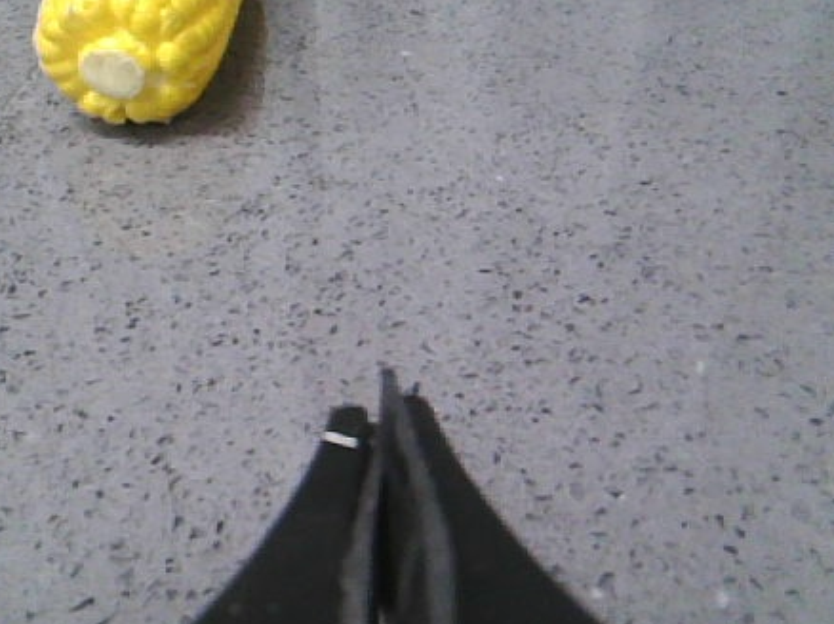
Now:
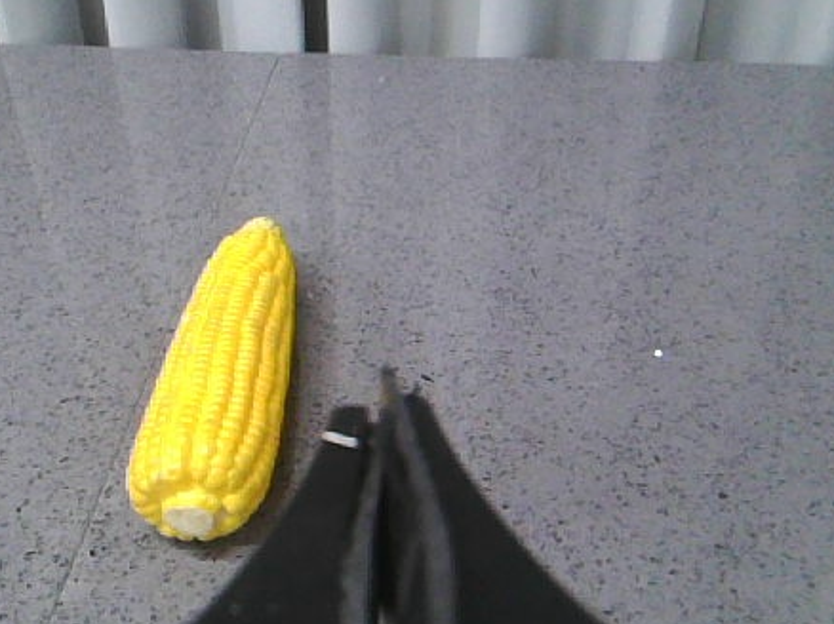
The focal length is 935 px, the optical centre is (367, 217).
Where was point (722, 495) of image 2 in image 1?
[781, 91]
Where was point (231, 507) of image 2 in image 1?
[167, 60]
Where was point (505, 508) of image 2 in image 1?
[514, 104]
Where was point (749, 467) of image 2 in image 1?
[812, 70]
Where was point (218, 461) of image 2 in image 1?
out of view
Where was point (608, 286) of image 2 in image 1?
out of view
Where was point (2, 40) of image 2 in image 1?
out of view
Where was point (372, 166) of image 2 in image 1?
out of view
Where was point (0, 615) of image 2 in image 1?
out of view
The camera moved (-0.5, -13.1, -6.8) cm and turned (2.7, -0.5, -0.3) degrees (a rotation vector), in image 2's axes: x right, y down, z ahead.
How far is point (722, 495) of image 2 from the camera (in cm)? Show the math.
Same point in image 1: (781, 91)
Lens distortion: small
With the camera's turn undone = (781, 91) rotated by (-2.7, 0.5, 0.3) degrees = (789, 137)
Shift in y = 137 - 495 = -358 px
Pixels from centre = 137 - 217 = -80 px
Depth = (focal length × move down - pixels from centre × move ahead) / shift = (935 × (-13.1) - (-80) × (-6.8)) / (-358) = (-12248.5 - 544) / (-358) = -12792.5 / (-358) = 35.7 cm
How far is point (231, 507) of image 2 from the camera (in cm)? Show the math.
Same point in image 1: (167, 60)
Lens distortion: small
With the camera's turn undone = (167, 60) rotated by (-2.7, 0.5, 0.3) degrees = (178, 104)
Shift in y = 104 - 507 = -403 px
Pixels from centre = 104 - 217 = -113 px
Depth = (focal length × move down - pixels from centre × move ahead) / shift = (935 × (-13.1) - (-113) × (-6.8)) / (-403) = (-12248.5 - 768.4) / (-403) = -13016.9 / (-403) = 32.3 cm
